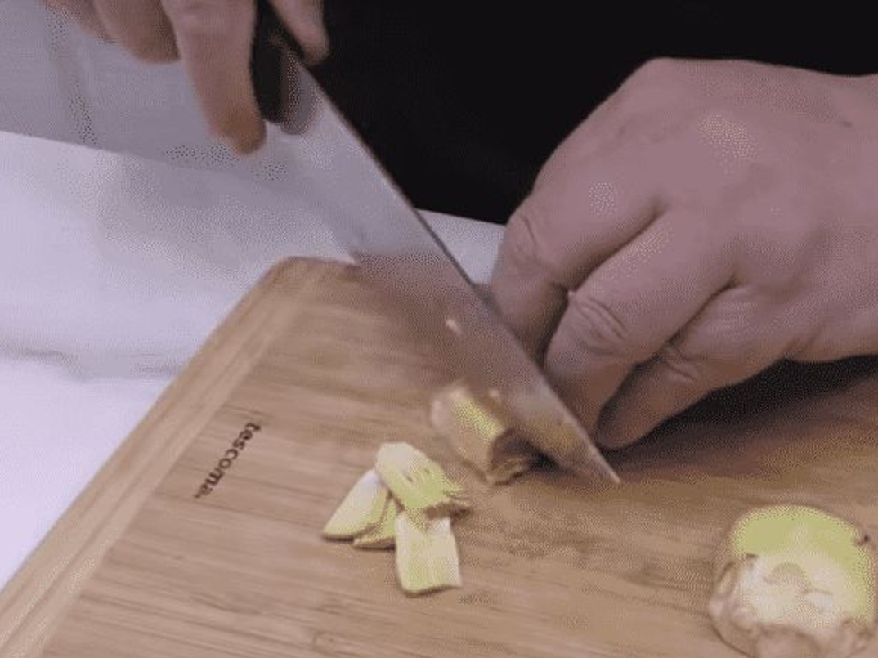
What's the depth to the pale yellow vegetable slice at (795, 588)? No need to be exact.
496 millimetres.

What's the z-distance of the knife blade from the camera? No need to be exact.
550 millimetres.

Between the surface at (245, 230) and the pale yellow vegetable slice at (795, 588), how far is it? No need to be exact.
257 millimetres.

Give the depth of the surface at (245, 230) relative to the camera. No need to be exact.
671 millimetres.

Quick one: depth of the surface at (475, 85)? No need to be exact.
644 millimetres.

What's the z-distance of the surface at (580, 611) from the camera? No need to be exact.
510 millimetres.

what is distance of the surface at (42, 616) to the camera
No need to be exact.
506 millimetres.

